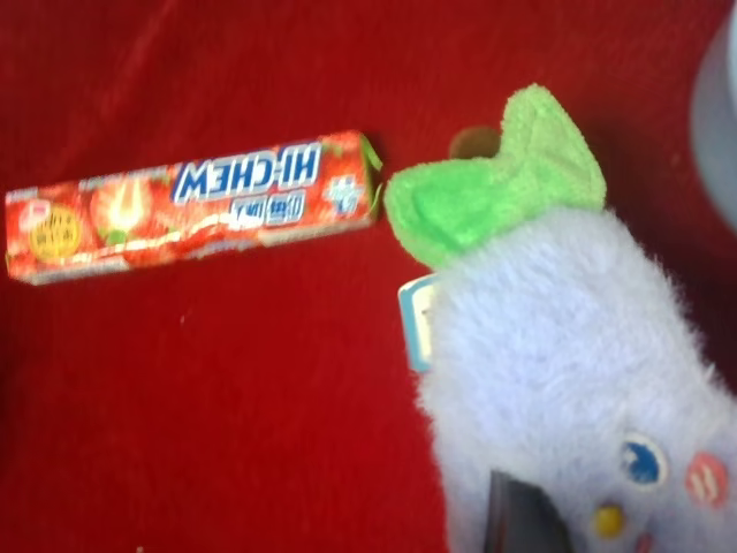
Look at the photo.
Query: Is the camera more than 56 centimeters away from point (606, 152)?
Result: No
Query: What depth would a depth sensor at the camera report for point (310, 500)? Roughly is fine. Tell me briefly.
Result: 23 centimeters, roughly.
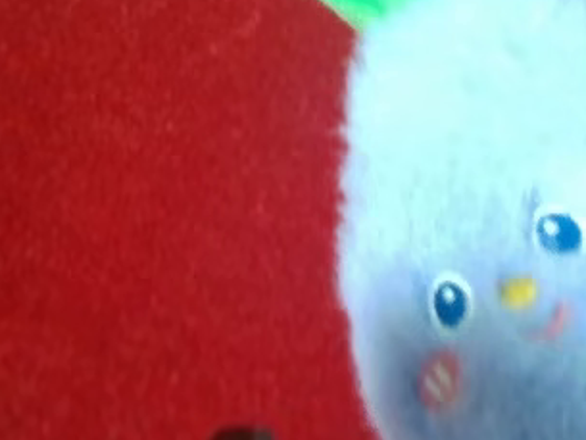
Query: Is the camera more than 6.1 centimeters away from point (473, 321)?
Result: Yes
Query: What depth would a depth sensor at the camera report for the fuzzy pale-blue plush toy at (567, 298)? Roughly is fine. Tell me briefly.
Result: 14 centimeters, roughly.
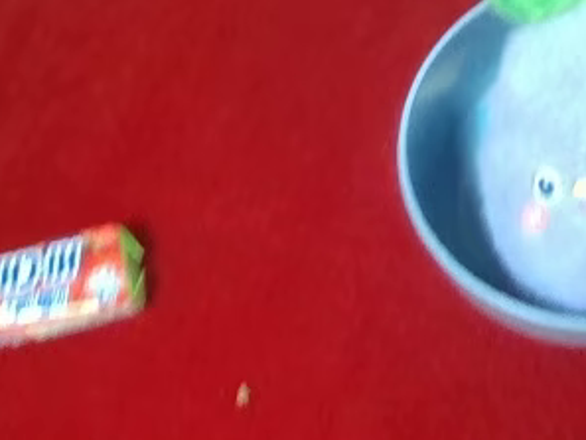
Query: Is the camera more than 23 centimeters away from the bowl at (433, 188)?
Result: Yes
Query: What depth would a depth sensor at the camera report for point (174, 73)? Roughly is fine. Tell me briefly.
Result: 46 centimeters, roughly.
